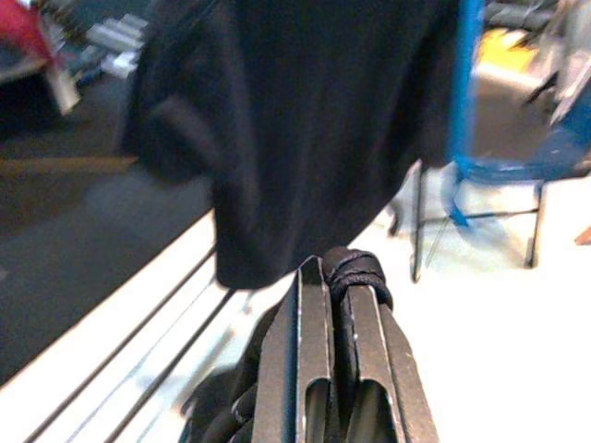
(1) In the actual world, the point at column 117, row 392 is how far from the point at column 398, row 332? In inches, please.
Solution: 33.6 inches
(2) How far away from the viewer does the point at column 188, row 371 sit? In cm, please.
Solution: 81.5 centimeters
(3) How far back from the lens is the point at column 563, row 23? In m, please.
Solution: 0.923 meters
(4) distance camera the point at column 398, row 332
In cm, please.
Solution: 7.6 centimeters
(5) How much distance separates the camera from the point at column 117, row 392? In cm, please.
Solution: 76.2 centimeters
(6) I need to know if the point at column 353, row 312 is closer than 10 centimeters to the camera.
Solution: yes
